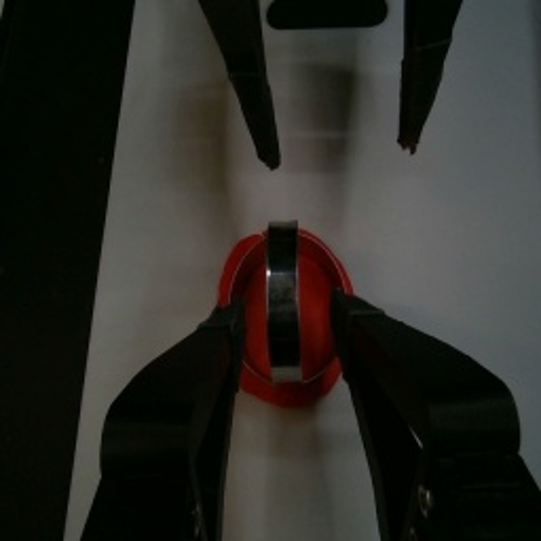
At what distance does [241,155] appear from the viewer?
213mm

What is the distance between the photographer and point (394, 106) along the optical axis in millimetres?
212

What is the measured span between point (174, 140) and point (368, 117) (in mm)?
127

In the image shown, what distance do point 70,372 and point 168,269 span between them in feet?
0.24

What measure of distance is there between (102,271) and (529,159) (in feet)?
0.88

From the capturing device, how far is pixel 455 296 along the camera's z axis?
0.19 m

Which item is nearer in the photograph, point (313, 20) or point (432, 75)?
point (432, 75)

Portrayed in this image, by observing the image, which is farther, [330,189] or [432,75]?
[330,189]

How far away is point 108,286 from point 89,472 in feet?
0.27

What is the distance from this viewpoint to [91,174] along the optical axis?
21.2 centimetres

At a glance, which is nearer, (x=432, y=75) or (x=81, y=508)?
(x=432, y=75)

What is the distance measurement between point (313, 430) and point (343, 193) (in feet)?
0.35

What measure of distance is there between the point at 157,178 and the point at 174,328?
0.07 metres

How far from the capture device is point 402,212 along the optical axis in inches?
7.86

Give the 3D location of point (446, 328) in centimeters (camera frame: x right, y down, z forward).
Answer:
(10.0, 2.5, 18.7)

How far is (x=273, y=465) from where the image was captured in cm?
18.1

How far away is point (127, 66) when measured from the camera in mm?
232

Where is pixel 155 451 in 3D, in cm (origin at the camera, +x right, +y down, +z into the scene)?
(-2.4, 2.9, 7.0)

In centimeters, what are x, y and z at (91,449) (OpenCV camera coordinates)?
(-10.3, 7.7, 18.9)

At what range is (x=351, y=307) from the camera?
121 millimetres

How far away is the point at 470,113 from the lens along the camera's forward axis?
0.21m
